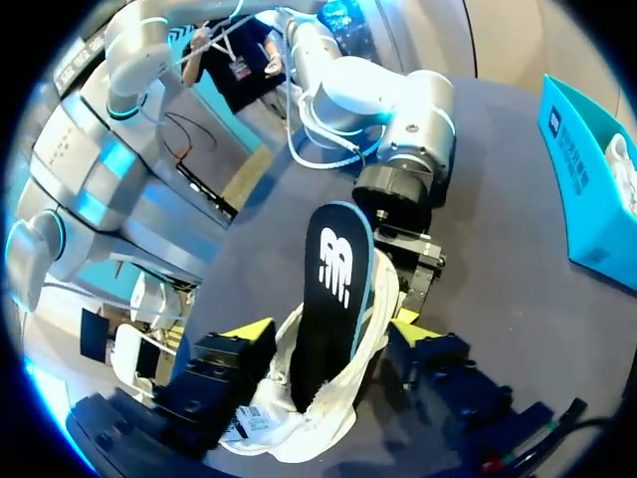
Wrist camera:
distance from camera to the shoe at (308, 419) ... 14cm.
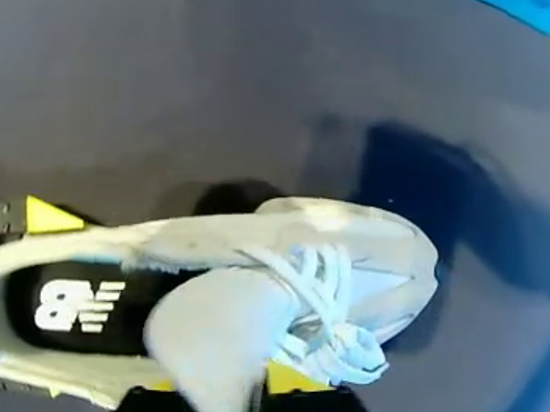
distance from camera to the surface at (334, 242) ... 16cm.
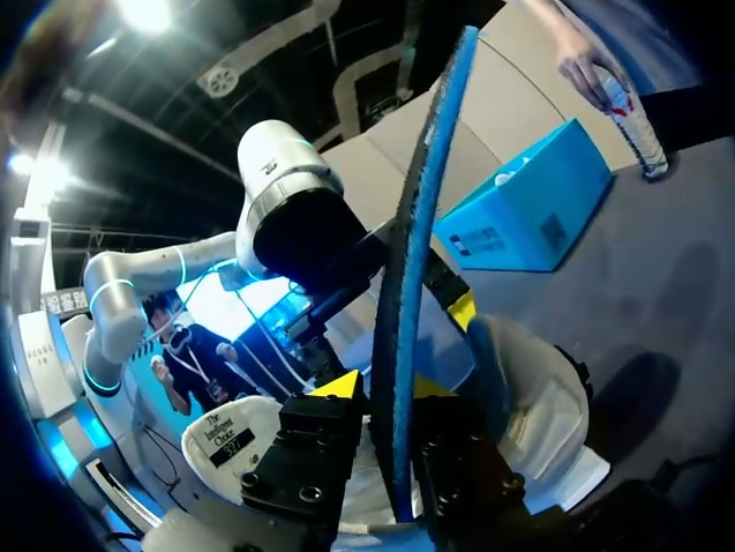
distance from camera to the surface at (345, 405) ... 8cm.
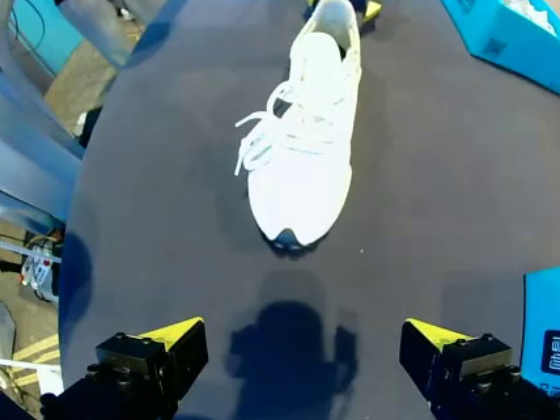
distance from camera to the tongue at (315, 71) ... 26cm.
